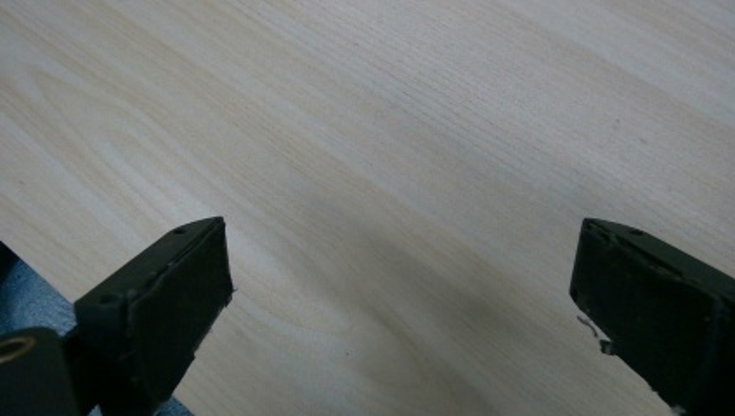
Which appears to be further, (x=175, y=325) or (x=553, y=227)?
(x=553, y=227)

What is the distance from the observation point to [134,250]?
0.15m

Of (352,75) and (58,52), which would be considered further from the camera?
(58,52)

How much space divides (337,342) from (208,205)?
0.07m

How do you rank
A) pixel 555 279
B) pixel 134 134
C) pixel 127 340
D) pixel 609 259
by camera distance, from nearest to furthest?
pixel 127 340 → pixel 609 259 → pixel 555 279 → pixel 134 134

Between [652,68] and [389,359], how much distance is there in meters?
0.13

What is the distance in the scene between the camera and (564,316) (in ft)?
0.40

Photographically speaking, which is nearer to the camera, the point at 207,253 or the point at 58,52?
the point at 207,253

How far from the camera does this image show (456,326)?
0.13 meters

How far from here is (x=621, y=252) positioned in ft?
0.24

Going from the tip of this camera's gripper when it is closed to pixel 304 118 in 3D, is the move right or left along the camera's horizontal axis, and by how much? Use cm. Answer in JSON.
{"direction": "left", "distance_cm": 3.2}

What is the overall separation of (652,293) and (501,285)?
0.194 feet

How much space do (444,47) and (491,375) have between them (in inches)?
4.49

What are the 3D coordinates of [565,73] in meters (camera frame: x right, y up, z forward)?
(0.068, 0.046, 0.128)

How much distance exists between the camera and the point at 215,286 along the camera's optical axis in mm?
82

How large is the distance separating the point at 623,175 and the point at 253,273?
0.13m

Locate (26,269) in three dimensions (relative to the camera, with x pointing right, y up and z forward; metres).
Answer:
(-0.180, -0.033, 0.198)

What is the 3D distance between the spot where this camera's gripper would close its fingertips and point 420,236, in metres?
0.02

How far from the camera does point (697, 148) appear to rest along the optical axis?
0.12 m

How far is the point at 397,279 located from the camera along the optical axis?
13.1 centimetres

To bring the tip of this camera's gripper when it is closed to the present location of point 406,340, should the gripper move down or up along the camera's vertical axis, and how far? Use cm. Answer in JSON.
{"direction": "down", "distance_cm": 3.9}

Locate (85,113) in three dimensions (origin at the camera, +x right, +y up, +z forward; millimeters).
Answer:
(-118, 39, 156)

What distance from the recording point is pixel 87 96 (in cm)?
15.7

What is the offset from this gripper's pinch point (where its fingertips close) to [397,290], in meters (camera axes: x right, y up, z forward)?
(0.002, -0.022, 0.018)

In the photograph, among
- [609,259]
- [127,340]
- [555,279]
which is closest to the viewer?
[127,340]

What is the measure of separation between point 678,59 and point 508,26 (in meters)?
0.06

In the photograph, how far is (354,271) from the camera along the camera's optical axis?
0.13 m
